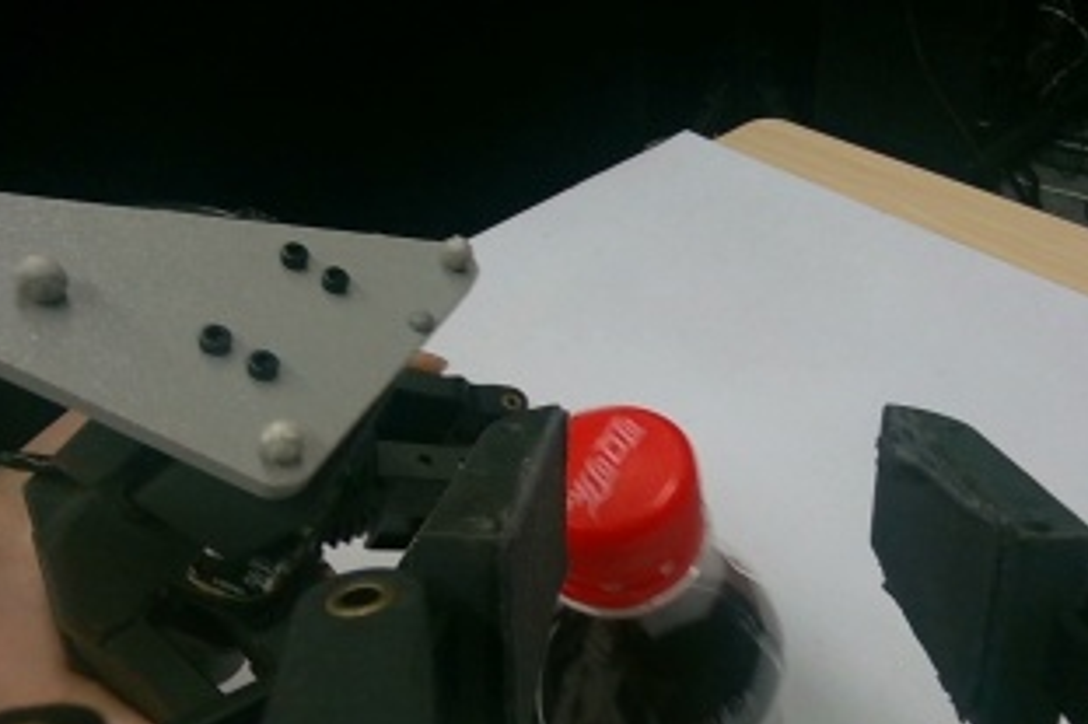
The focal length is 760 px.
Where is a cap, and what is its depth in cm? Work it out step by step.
Location: (624, 480)
Edge pixels: (631, 614), (638, 408)
Size in the image = √((638 − 631)² + (614 − 408)²) = 206 px
Actual size ≈ 3.6 cm
Depth = focal length × actual size ÷ size in the image = 760 × 3.6 ÷ 206 = 13.3 cm
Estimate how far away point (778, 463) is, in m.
0.37
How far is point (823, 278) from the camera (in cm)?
47.0
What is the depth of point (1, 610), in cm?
13.1
